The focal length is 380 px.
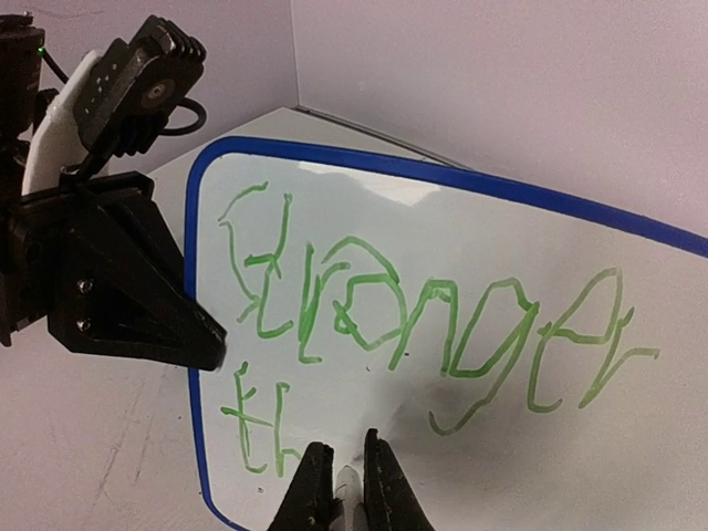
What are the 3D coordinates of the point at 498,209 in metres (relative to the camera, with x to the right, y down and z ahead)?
(0.043, -0.016, 0.102)

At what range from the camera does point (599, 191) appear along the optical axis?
395mm

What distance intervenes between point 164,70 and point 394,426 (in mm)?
153

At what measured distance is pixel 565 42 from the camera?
323 millimetres

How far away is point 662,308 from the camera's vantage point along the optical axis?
0.297 ft

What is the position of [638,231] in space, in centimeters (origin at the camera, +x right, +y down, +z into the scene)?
(8.6, -1.0, 8.9)

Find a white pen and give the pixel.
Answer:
(349, 489)

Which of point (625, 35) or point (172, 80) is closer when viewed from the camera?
point (172, 80)

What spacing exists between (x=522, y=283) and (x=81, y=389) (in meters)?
0.341

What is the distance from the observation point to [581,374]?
104 millimetres

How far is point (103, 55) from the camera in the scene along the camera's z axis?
0.341 feet

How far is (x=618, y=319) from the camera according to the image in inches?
3.79

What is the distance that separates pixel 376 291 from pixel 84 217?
11.8 cm

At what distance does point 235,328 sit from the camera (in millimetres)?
142

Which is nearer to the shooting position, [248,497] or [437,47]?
[248,497]

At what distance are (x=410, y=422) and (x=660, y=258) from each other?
101mm

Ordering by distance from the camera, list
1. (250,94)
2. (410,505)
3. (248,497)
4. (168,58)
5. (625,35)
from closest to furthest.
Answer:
(410,505) < (168,58) < (248,497) < (625,35) < (250,94)

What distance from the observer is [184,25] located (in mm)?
439
